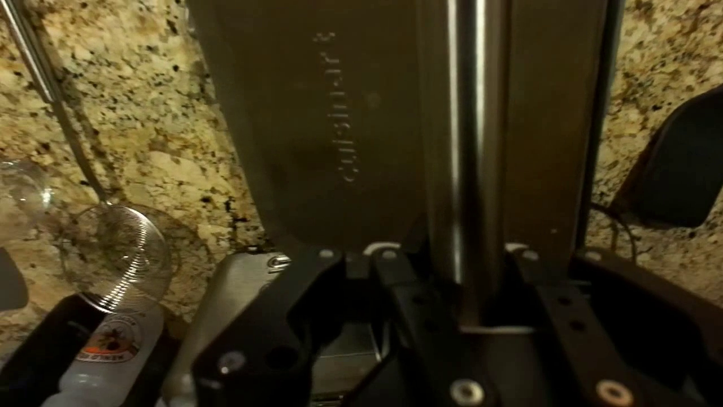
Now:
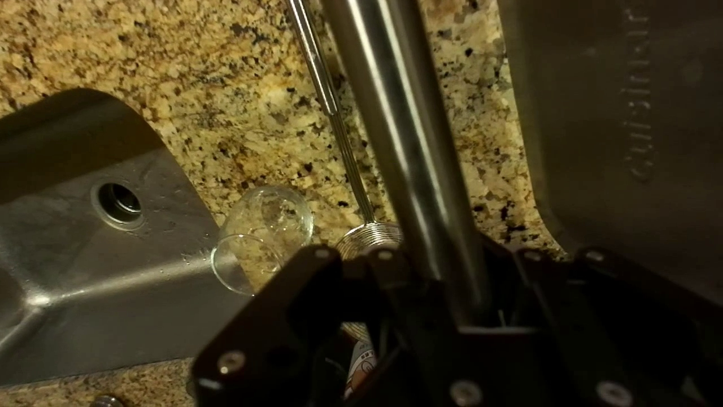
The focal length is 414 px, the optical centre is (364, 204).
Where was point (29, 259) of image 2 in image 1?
out of view
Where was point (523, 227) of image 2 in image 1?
[245, 219]
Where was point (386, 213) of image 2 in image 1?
[126, 196]
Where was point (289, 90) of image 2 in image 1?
[16, 74]
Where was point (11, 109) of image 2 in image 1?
out of view
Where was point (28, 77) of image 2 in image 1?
out of view
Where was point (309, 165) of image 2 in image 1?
[47, 144]
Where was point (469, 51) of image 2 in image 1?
[176, 67]
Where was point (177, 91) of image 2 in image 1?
out of view
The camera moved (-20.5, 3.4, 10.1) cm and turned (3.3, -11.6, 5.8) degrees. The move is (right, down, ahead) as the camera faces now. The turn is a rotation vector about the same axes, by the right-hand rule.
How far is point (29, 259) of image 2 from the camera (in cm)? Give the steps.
Same point in image 1: out of view, so can't triangulate
Depth ≈ 94.6 cm
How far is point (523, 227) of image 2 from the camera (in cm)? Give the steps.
Same point in image 1: (245, 219)
Lens distortion: small
With the camera's turn undone = (245, 219) rotated by (-3.3, 11.6, -5.8) degrees = (335, 249)
Shift in x = 335 − 523 = -188 px
Pixels from centre = 335 − 364 = -29 px
Depth = (focal length × move right − pixels from centre × move ahead) / shift = (414 × (-20.5) − (-29) × 10.1) / (-188) = (-8487 − (-292.9)) / (-188) = -8194.1 / (-188) = 43.6 cm
